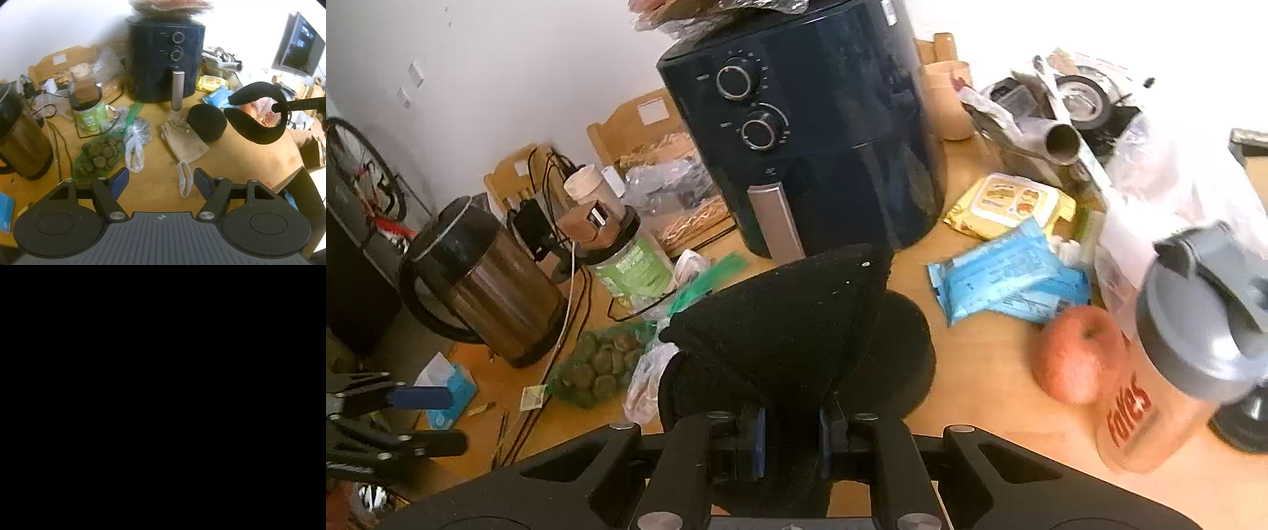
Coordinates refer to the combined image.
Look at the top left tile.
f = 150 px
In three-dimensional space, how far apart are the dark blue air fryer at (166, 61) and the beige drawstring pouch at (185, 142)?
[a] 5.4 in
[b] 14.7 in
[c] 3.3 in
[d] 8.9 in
d
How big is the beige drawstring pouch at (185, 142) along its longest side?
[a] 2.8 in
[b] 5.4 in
b
